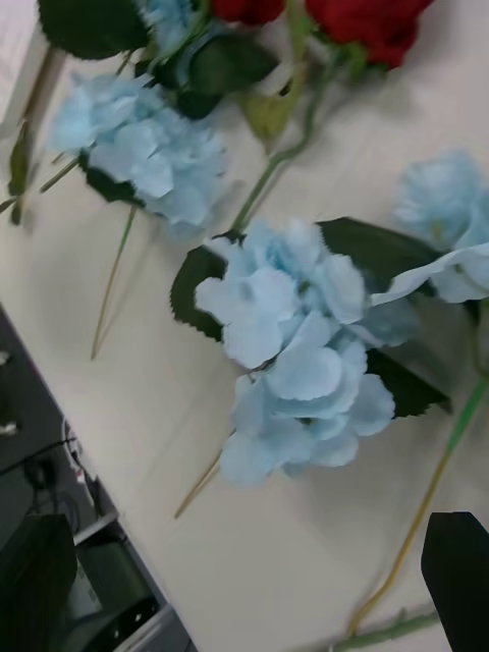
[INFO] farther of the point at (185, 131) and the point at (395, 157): The point at (185, 131)
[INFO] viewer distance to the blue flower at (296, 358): 19.9 cm
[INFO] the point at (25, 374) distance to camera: 206.7 cm
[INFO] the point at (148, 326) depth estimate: 40.7 cm
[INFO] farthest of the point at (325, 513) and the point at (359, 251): The point at (325, 513)
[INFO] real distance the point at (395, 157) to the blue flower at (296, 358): 16.3 cm
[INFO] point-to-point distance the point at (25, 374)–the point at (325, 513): 213.3 cm
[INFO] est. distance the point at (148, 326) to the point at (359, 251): 25.4 cm
